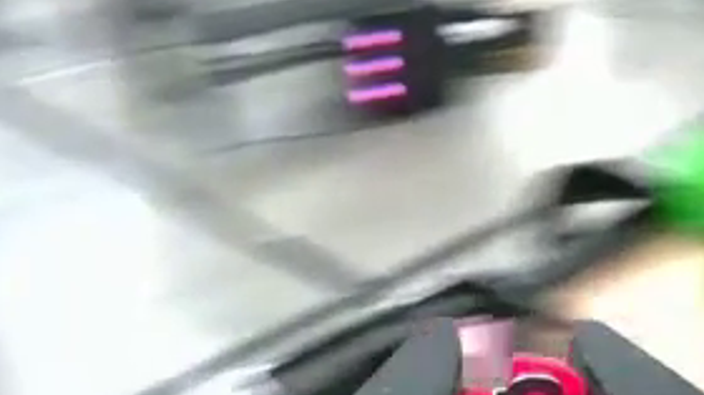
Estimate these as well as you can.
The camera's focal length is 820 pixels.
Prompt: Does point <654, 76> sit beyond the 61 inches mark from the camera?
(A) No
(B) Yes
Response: (B)

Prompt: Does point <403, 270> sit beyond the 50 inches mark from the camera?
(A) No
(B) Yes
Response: (B)

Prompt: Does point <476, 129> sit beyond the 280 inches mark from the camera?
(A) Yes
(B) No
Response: (B)

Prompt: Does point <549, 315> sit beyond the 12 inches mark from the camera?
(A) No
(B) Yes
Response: (B)

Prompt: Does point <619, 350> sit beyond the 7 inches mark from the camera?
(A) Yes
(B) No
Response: (B)

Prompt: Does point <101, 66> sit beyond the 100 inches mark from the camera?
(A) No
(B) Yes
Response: (B)

